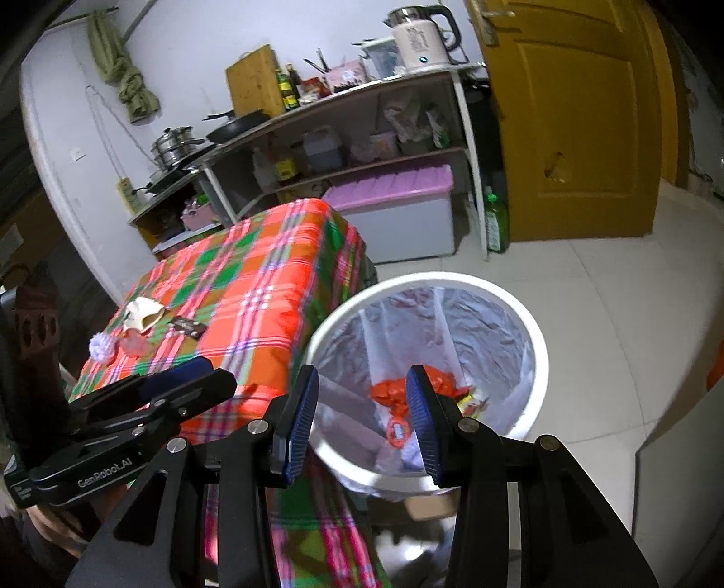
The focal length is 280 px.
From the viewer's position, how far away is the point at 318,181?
1.252 meters

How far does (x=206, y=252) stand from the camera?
523mm

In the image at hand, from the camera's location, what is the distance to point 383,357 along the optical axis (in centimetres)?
36.9

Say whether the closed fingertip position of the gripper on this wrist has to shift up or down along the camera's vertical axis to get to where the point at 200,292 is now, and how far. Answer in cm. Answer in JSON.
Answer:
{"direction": "up", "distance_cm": 5.4}

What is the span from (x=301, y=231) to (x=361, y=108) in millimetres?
1015

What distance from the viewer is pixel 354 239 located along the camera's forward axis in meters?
0.556

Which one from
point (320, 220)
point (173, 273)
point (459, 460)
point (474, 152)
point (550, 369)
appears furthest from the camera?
point (474, 152)

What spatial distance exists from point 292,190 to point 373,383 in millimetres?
1214

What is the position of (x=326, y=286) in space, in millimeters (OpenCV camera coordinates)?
(-47, -23, 381)

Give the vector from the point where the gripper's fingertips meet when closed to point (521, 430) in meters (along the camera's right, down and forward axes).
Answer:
(0.116, 0.056, 0.034)

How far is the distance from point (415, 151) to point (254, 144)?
0.762 metres

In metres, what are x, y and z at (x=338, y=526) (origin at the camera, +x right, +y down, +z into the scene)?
(-0.020, 0.204, 0.194)

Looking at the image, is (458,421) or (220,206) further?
(220,206)

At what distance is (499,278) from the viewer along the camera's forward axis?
0.921m

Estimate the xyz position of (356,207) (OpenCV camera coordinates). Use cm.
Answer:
(-1.5, -35.8, 99.1)

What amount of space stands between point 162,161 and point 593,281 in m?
1.982

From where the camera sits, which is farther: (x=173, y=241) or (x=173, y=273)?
(x=173, y=241)

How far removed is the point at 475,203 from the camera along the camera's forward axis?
1.164 metres

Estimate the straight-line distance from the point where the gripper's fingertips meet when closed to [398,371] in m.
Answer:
0.270

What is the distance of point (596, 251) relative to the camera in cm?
83.1

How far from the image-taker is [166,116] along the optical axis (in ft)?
3.730

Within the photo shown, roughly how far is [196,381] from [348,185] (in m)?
1.148

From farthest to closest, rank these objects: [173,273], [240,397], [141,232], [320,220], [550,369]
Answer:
[141,232] → [550,369] → [173,273] → [320,220] → [240,397]

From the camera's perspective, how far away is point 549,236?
94.3 centimetres

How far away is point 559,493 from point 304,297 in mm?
307

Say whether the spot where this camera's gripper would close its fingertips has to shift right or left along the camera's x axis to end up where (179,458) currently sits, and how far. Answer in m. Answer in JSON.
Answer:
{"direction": "left", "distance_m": 0.052}

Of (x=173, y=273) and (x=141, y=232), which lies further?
(x=141, y=232)
